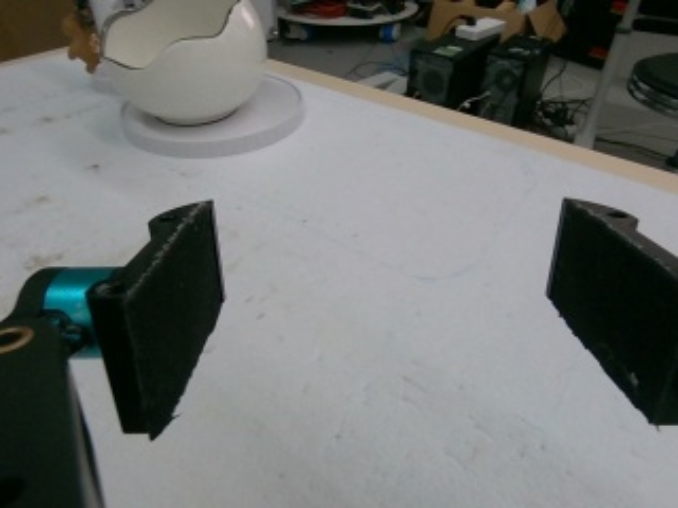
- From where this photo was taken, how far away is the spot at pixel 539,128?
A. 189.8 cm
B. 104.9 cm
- A. 189.8 cm
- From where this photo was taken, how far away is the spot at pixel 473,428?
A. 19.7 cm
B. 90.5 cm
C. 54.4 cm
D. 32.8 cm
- A. 19.7 cm
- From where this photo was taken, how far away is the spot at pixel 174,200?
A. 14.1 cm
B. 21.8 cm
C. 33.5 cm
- C. 33.5 cm
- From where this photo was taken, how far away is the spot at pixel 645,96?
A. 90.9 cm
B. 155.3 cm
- A. 90.9 cm
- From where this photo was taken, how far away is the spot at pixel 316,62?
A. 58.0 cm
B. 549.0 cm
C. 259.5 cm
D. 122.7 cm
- C. 259.5 cm
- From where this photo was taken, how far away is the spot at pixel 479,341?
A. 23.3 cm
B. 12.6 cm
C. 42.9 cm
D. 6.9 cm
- A. 23.3 cm
